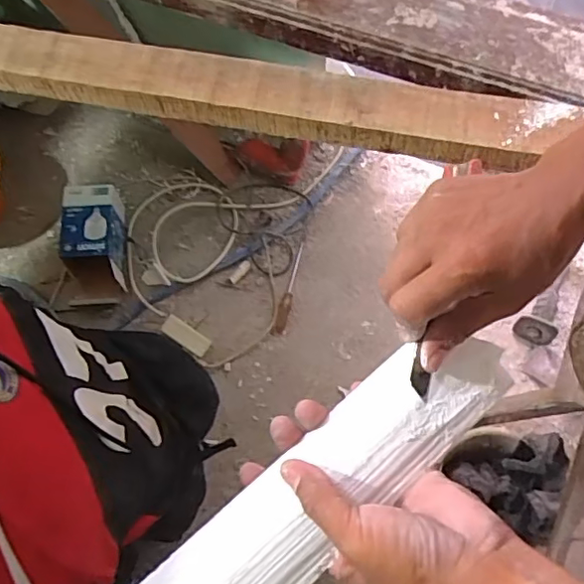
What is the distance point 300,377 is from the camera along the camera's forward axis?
123.8 cm

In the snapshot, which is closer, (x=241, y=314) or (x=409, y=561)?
(x=409, y=561)

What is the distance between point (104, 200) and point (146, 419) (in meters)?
0.653

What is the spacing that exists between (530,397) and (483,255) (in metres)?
0.784

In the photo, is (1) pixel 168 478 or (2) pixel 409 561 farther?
(1) pixel 168 478

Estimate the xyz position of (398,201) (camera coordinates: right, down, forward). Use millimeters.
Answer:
(256, -218, 1385)

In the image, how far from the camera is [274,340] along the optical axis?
126.3 centimetres

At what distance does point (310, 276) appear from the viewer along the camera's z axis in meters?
1.318

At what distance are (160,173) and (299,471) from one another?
120.0cm

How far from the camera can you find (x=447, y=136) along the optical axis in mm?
486

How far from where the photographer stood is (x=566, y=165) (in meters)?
0.354

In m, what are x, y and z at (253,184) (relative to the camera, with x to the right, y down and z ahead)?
(-0.093, -0.261, 1.400)

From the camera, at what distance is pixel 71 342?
67.5cm

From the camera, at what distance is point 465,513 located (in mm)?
332

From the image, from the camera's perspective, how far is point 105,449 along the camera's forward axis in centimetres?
59.4

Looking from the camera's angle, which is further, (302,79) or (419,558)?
(302,79)

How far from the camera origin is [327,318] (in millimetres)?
1286

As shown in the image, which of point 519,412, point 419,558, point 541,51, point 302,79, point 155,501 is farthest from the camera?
point 519,412

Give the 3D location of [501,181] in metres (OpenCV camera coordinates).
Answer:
(0.133, -0.071, 0.368)

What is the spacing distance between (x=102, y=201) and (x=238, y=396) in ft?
1.695

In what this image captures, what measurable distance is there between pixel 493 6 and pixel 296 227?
780 millimetres

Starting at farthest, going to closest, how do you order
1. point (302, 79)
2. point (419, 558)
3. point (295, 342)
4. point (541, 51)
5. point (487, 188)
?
point (295, 342) > point (541, 51) > point (302, 79) > point (487, 188) > point (419, 558)

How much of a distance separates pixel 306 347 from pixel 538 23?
2.582 ft
